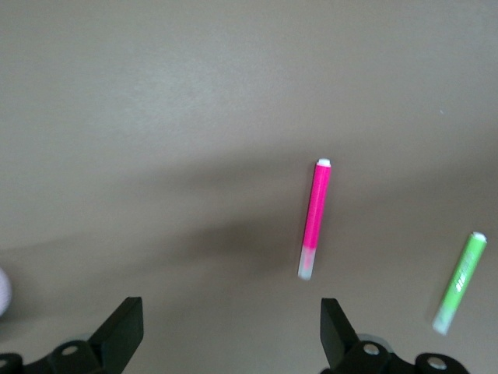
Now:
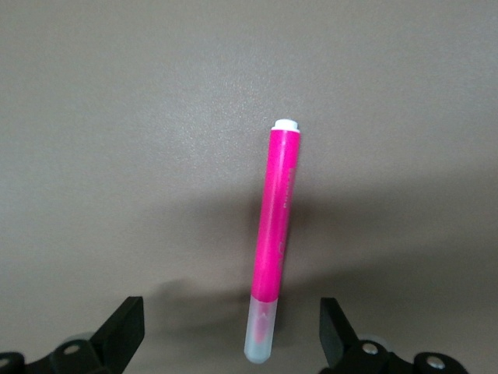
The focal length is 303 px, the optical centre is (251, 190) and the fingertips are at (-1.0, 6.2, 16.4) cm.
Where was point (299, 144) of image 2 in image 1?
[330, 173]
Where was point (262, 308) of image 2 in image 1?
[309, 251]
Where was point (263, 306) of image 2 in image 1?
[310, 250]
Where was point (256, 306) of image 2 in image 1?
[306, 250]
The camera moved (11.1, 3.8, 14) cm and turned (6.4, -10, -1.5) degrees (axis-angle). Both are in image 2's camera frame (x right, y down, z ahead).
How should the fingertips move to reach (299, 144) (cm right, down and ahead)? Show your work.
In image 1: (330, 173)
Lens distortion: small
Corrected for the turn = (330, 173) rotated by (-6.4, 10, 1.5) degrees = (390, 210)
Shift in x = 390 - 299 = 91 px
Pixels from centre = 390 - 251 = 139 px
Depth = (focal length * move right - pixels from centre * move ahead) / shift = (303 * 11.1 - 139 * 14) / 91 = (3363.3 - 1946) / 91 = 1417.3 / 91 = 15.6 cm
Right of the camera = (x - centre x) * depth / focal length = (299 - 251) * 15.6 / 303 = 2.5 cm
Down from the camera = (y - centre y) * depth / focal length = (144 - 190) * 15.6 / 303 = -2.4 cm
Offset = (right, down, depth) - fingertips = (2.5, -2.4, 15.6) - (-1.0, 6.2, 16.4) = (3.5, -8.6, -0.8) cm
Between the fingers? no
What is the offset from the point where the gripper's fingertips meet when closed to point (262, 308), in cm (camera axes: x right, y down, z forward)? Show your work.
In image 1: (309, 251)
Lens distortion: small
Corrected for the turn = (309, 251) rotated by (-6.4, 10, 1.5) degrees = (367, 294)
Shift in x = 367 - 262 = 105 px
Pixels from centre = 367 - 251 = 116 px
Depth = (focal length * move right - pixels from centre * move ahead) / shift = (303 * 11.1 - 116 * 14) / 105 = (3363.3 - 1624) / 105 = 1739.3 / 105 = 16.6 cm
Right of the camera = (x - centre x) * depth / focal length = (262 - 251) * 16.6 / 303 = 0.6 cm
Down from the camera = (y - centre y) * depth / focal length = (308 - 190) * 16.6 / 303 = 6.5 cm
Offset = (right, down, depth) - fingertips = (0.6, 6.5, 16.6) - (-1.0, 6.2, 16.4) = (1.6, 0.3, 0.2) cm
Between the fingers? yes
